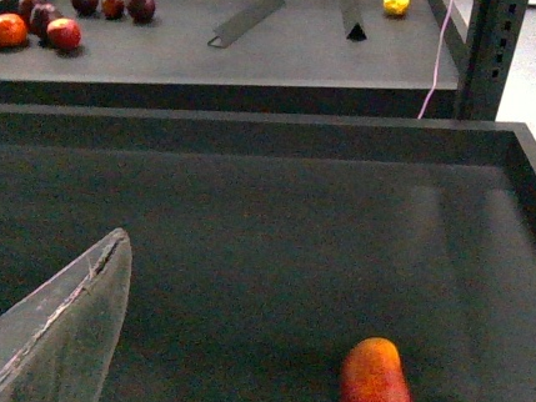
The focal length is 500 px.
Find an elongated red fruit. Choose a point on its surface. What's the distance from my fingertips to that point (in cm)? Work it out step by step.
Where the fingertips would meet: pixel (333, 251), depth: about 10.0 cm
Elongated red fruit: pixel (375, 395), depth: about 44.4 cm
Forward = object depth - fingertip depth = 44.4 - 10.0 = 34.4 cm
Right of the fingertips: about 6.5 cm
Down from the fingertips: about 20.7 cm
Total distance = sqrt(forward^2 + right^2 + down^2) = sqrt(34.4^2 + 6.5^2 + 20.7^2) = 40.7 cm
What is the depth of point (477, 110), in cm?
79.8
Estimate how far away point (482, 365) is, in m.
0.499
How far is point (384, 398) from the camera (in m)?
0.440
